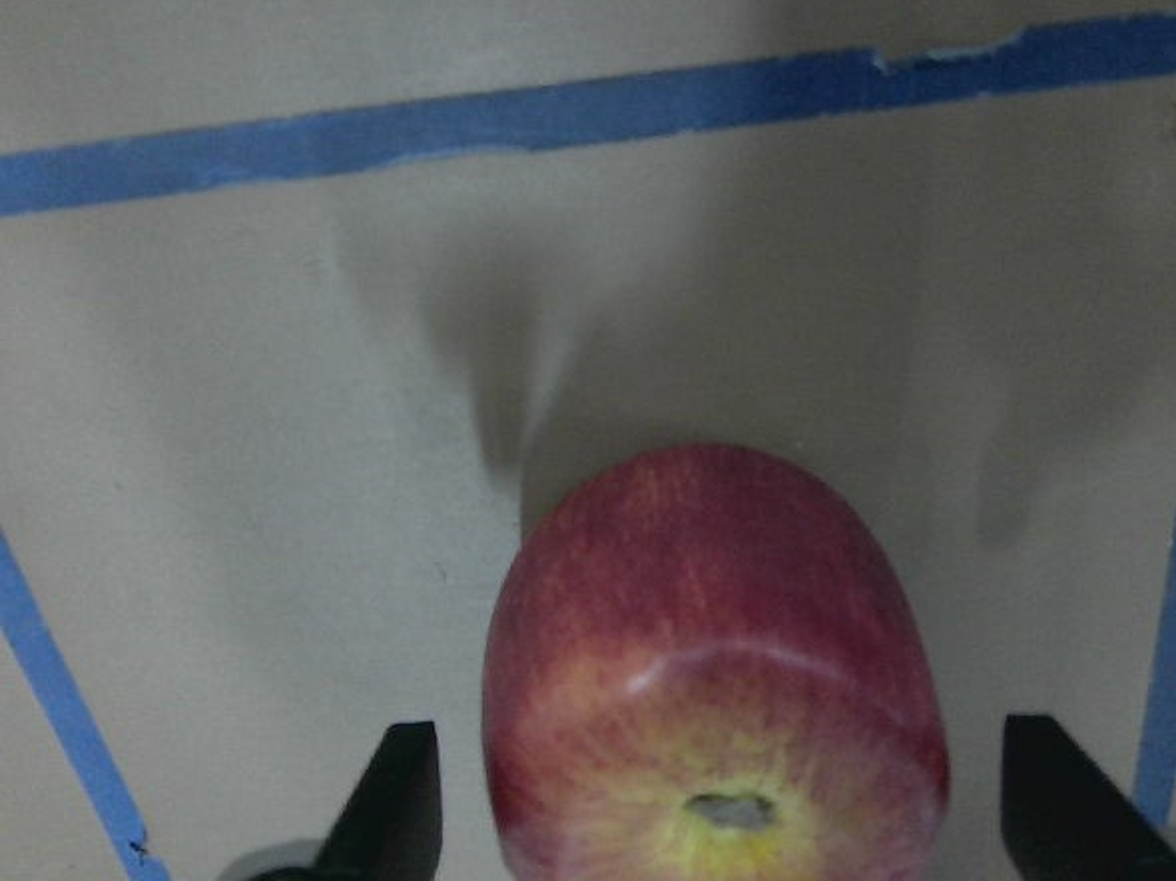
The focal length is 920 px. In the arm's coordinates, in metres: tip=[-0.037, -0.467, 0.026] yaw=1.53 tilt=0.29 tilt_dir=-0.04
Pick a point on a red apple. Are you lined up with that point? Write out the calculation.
Red apple: at (710, 710)
Going straight down, the gripper lands at: (714, 737)
Gap right in the picture: about -0.002 m
Gap up in the picture: about 0.030 m
Picture right, in the arm's axes = (cos(yaw), sin(yaw)) = (cos(1.53), sin(1.53)) = (0.041, 0.999)
Picture up, in the arm's axes = (-sin(yaw), cos(yaw)) = (-0.999, 0.041)
Move = gap right * picture right + gap up * picture up = -0.002 * (0.041, 0.999) + 0.030 * (-0.999, 0.041) = (-0.030, -0.001) m
Goal = tip + move = (-0.037, -0.467) + (-0.030, -0.001) = (-0.067, -0.468) m
Length of the move = sqrt((-0.030)^2 + (-0.001)^2) = 0.030 m
Lined up (within 0.02 m)? 0.030 >= 0.02, so no
